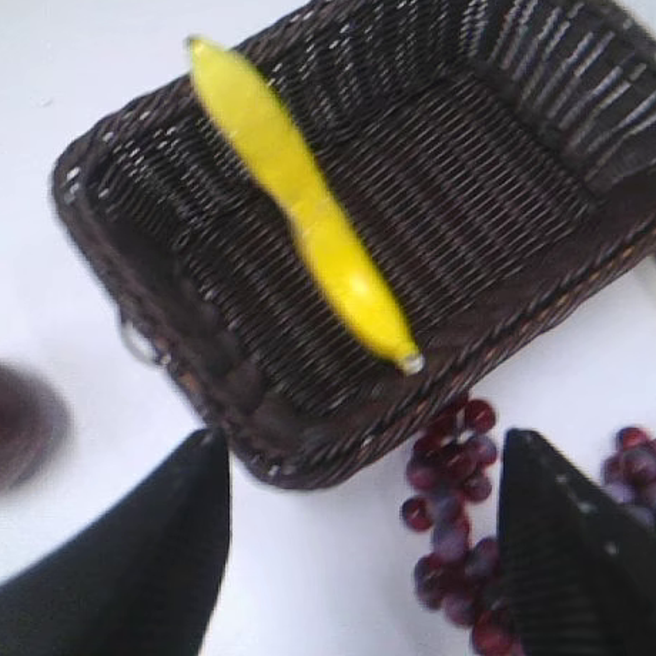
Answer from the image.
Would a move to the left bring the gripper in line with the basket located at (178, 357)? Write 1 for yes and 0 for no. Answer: 1
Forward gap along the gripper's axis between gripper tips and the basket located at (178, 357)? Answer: About 16 cm.
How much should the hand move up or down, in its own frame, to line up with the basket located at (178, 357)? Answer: Down by 5 cm.
